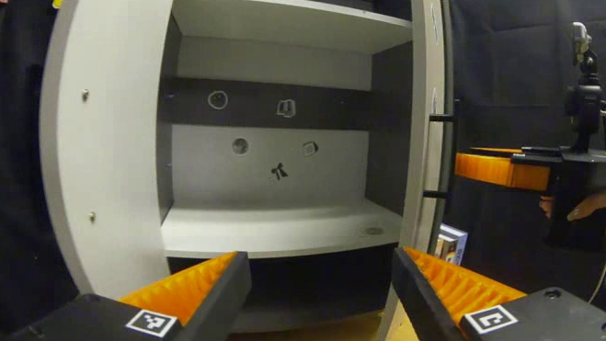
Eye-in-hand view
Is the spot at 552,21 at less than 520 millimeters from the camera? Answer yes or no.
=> no
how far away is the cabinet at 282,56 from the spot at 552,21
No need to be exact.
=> About 1114 millimeters, straight-line.
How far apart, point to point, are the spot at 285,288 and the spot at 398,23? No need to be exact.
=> They're about 690 millimeters apart.
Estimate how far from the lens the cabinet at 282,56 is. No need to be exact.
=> Somewhere near 652 millimeters.
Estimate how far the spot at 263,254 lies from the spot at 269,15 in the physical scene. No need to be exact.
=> Best guess: 462 millimeters.
